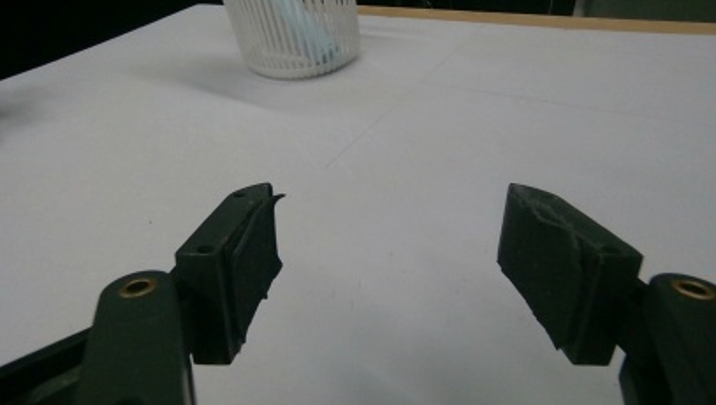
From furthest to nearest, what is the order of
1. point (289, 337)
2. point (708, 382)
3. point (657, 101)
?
point (657, 101) > point (289, 337) > point (708, 382)

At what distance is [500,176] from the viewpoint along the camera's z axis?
220mm

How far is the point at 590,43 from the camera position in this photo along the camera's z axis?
0.332 meters

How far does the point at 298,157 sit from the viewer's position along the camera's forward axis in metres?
0.262

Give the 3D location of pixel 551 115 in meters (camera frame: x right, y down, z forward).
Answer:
(0.131, -0.059, 0.258)

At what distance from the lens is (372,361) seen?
0.493ft

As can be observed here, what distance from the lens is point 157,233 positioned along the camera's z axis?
0.223 meters

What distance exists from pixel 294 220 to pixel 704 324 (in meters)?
0.181

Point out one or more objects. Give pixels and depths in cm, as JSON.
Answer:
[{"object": "basket", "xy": [294, 30], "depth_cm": 32.1}]

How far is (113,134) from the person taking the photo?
325 mm

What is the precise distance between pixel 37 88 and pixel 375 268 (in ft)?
1.580

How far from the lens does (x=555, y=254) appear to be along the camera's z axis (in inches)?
3.14

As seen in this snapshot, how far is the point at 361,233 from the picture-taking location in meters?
0.202

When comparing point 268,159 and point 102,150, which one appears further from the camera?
point 102,150

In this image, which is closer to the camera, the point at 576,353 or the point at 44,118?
the point at 576,353

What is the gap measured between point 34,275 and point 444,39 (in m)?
0.377

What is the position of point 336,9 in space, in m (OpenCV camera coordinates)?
(-0.018, -0.166, 0.328)

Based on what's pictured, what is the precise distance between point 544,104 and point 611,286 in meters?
0.232
